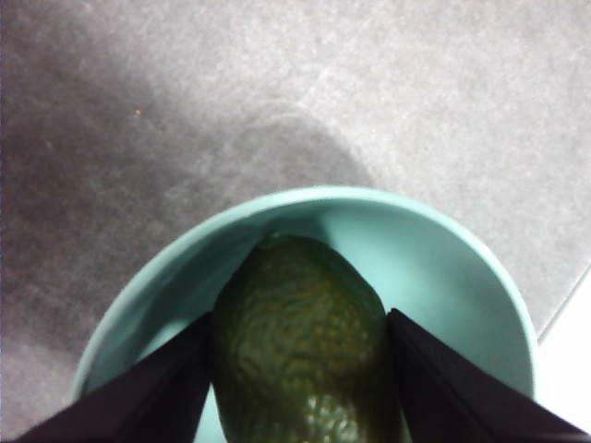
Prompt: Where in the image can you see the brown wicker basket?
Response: Not in view

Prompt: Locate the avocado with one point.
Response: [301, 345]

